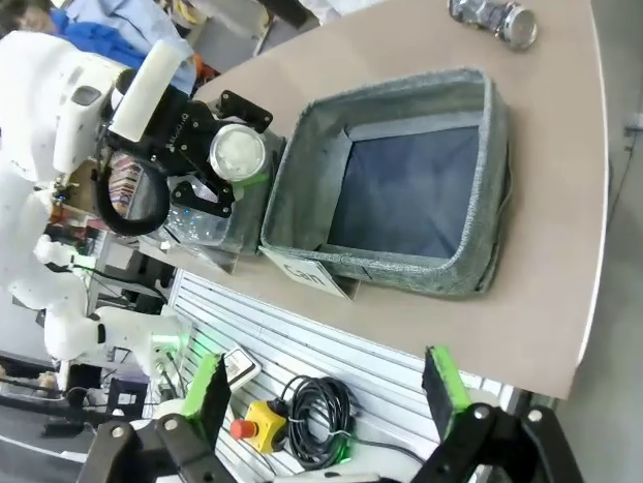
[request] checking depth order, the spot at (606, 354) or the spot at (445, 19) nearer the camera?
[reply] the spot at (445, 19)
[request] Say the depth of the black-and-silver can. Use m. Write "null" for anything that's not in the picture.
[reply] 0.38 m
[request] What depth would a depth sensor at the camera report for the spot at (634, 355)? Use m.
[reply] 0.70 m
